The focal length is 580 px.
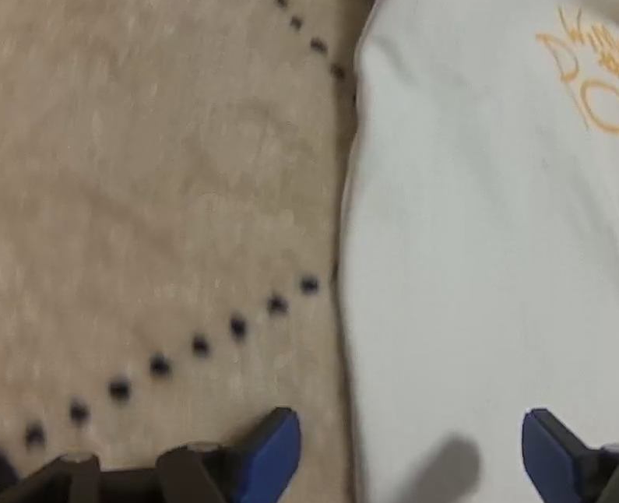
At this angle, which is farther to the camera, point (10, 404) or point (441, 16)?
point (441, 16)

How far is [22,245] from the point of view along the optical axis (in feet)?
0.506

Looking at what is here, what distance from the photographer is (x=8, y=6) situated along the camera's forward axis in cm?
18.6

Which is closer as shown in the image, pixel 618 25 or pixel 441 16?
pixel 441 16

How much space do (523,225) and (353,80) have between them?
8.9cm

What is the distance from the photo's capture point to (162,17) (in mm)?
207

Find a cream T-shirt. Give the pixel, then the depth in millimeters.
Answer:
(534, 241), 215 millimeters

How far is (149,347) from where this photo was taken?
156 millimetres

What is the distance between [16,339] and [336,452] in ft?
0.317

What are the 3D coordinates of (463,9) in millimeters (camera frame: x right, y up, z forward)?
(64, 107, 233)

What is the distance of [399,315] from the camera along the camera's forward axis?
0.599 ft

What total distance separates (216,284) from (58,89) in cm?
8.7

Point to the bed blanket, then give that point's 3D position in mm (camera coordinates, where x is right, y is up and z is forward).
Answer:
(28, 124), at (-92, 41, 170)

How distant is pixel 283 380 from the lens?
16.7 cm

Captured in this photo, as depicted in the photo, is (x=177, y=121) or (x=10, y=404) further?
(x=177, y=121)

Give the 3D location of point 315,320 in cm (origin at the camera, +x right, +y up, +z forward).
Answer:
(0.2, -2.1, 17.9)

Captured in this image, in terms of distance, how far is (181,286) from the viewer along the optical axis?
16.7 cm

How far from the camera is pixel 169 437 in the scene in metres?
0.147

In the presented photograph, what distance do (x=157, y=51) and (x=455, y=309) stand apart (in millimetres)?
141
